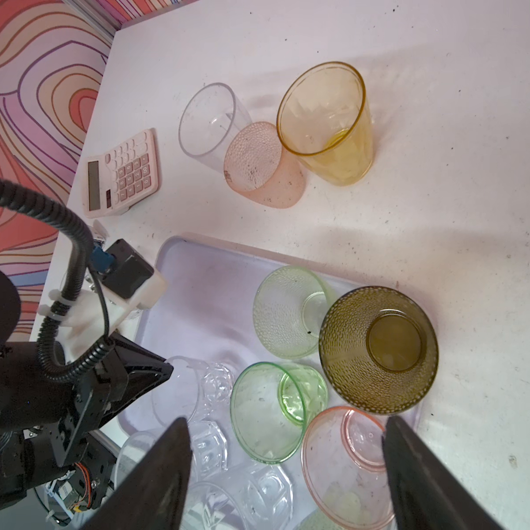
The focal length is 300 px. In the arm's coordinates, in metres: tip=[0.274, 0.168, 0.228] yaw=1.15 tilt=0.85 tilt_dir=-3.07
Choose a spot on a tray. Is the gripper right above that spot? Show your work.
Tray: pixel (198, 324)
Where the gripper would land: (365, 387)
Offset right in the picture ≈ -0.239 m
Offset up in the picture ≈ 0.053 m
Picture right, in the arm's axes = (cos(yaw), sin(yaw)) = (cos(1.15), sin(1.15)) = (0.408, 0.913)
Picture up, in the arm's axes = (-sin(yaw), cos(yaw)) = (-0.913, 0.408)
Move = offset right × picture right + offset up × picture up = -0.239 × (0.408, 0.913) + 0.053 × (-0.913, 0.408) = (-0.146, -0.197) m
Target = tip + move = (0.274, 0.168) + (-0.146, -0.197) = (0.128, -0.029) m
Distance to move = √((-0.146)² + (-0.197)²) = 0.245 m
Lined up (within 0.02 m)? 0.245 ≥ 0.02, so no
